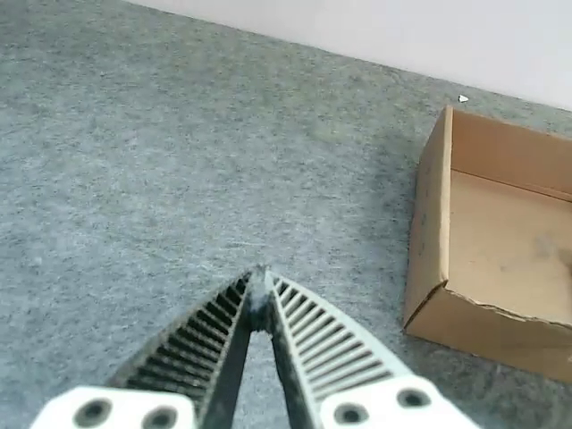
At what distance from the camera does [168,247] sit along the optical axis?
241 mm

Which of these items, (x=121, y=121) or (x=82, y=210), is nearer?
(x=82, y=210)

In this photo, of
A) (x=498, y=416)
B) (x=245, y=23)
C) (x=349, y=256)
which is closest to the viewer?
(x=498, y=416)

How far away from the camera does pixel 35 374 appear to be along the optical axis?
0.184 metres

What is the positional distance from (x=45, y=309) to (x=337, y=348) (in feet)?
0.588

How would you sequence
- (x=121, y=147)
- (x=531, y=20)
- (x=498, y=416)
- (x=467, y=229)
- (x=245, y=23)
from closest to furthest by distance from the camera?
1. (x=498, y=416)
2. (x=467, y=229)
3. (x=121, y=147)
4. (x=531, y=20)
5. (x=245, y=23)

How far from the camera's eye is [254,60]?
0.405 meters

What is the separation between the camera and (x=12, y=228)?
23.7 centimetres

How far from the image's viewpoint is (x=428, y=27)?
1.294ft

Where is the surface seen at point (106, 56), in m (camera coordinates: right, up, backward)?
(-0.168, 0.147, -0.378)

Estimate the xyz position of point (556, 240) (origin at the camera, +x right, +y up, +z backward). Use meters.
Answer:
(0.185, -0.018, -0.277)

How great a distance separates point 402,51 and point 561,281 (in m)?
0.273

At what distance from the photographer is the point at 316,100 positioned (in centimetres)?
36.8

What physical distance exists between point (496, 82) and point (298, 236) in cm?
29.7

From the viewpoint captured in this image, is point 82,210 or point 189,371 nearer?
point 189,371

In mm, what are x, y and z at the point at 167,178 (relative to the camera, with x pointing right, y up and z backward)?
(-82, 25, -280)

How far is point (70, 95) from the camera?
1.087ft

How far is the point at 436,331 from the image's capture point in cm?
20.8

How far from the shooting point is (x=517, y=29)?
14.74 inches

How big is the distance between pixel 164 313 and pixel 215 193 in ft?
0.304

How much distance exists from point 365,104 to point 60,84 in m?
0.266

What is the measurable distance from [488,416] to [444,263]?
0.260ft
